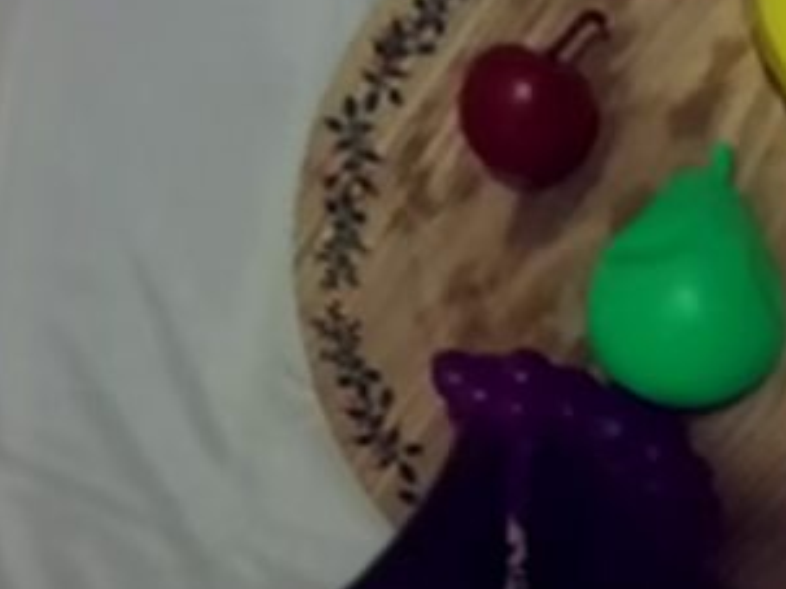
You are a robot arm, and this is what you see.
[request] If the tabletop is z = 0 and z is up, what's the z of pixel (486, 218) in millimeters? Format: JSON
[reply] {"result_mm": 0}
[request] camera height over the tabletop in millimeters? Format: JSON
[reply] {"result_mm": 383}
